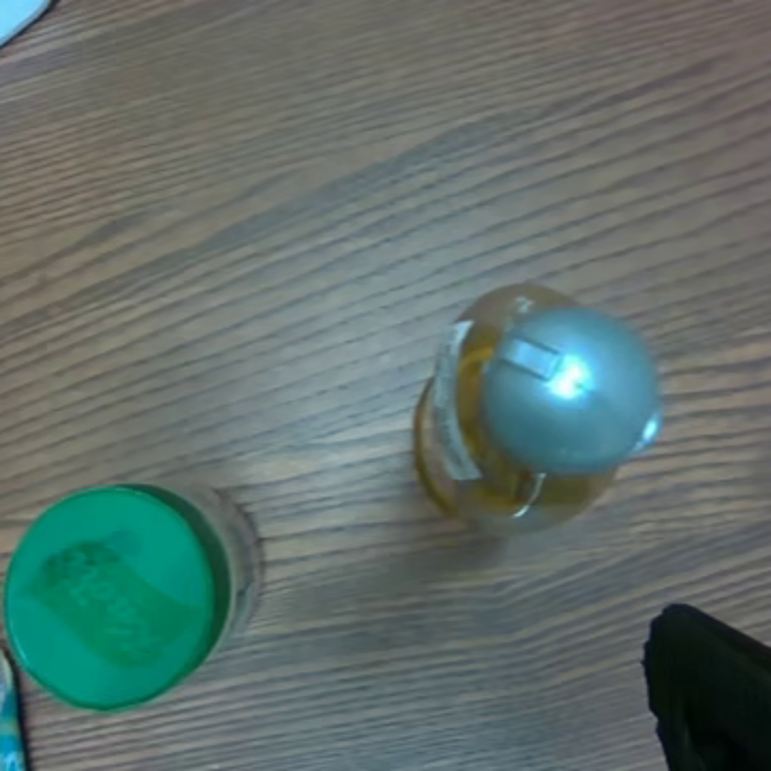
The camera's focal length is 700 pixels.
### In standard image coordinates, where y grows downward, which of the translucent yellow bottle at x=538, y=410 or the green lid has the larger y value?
the green lid

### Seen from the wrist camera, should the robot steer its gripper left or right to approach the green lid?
left

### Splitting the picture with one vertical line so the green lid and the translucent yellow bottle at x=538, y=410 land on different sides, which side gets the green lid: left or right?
left

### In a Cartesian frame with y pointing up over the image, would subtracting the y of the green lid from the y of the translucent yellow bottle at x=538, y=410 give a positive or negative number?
positive

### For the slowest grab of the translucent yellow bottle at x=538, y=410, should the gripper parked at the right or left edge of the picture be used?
left

